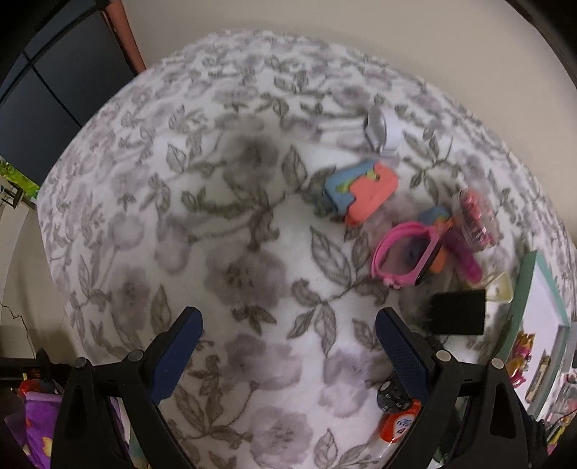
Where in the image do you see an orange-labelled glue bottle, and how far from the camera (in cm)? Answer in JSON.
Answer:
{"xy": [400, 422], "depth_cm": 12.9}

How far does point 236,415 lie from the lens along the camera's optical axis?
6.00 inches

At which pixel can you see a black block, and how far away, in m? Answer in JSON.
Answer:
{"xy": [457, 312], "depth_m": 0.141}

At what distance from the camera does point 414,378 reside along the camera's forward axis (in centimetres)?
6.6

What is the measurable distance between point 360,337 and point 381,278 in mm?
54

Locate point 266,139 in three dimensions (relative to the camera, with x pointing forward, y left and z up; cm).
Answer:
(22.9, 2.4, 12.2)

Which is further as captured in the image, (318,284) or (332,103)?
(332,103)

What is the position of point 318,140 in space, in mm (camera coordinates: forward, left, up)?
(229, -35, 121)

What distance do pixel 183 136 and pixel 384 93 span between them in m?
0.300

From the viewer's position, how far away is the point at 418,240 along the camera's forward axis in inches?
6.85

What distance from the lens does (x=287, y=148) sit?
0.224 metres

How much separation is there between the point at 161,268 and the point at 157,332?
0.064 metres

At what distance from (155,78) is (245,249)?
463 mm

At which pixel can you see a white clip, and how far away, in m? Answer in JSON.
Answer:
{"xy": [382, 130], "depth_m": 0.199}

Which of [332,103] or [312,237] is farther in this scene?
[332,103]

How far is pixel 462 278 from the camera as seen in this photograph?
179 mm

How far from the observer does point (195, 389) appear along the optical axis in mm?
160

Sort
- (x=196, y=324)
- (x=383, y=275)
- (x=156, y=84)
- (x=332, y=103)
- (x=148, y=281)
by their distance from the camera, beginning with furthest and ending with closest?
(x=156, y=84), (x=332, y=103), (x=148, y=281), (x=383, y=275), (x=196, y=324)

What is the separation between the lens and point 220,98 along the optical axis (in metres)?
0.262

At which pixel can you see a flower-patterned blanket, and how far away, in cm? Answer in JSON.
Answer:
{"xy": [223, 231], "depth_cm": 20.1}

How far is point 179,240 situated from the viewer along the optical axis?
20.0 centimetres
